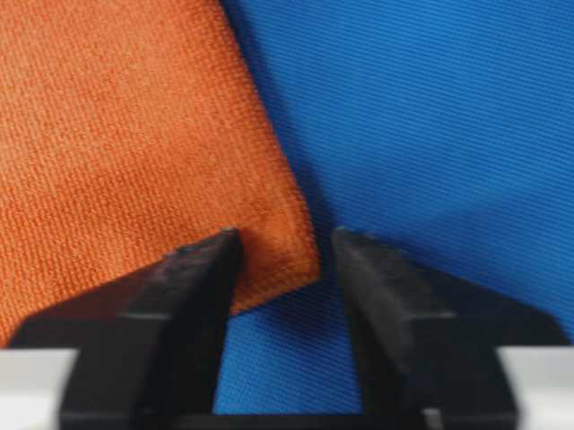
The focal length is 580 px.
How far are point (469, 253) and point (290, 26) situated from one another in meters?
0.09

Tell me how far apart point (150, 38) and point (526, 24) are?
108 mm

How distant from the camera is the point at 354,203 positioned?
0.16 meters

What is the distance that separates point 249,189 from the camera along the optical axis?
0.16 metres

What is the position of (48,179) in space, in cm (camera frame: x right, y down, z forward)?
(-6.6, -1.2, 16.5)

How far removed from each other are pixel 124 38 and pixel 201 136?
0.04 meters

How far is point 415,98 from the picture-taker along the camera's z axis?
16.7 centimetres

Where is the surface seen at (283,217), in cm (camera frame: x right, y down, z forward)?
(0.0, -0.2, 15.6)

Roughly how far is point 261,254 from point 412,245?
4.2 cm

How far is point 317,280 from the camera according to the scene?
160 mm

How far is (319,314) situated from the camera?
16.0cm

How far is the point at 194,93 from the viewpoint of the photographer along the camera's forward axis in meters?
0.17

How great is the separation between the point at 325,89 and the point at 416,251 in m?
0.05

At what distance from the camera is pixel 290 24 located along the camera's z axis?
175 millimetres

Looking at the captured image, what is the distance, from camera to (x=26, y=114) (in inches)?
6.68

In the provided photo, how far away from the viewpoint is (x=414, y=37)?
170 mm

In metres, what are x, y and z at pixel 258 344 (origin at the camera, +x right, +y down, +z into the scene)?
(-0.007, 0.034, 0.161)
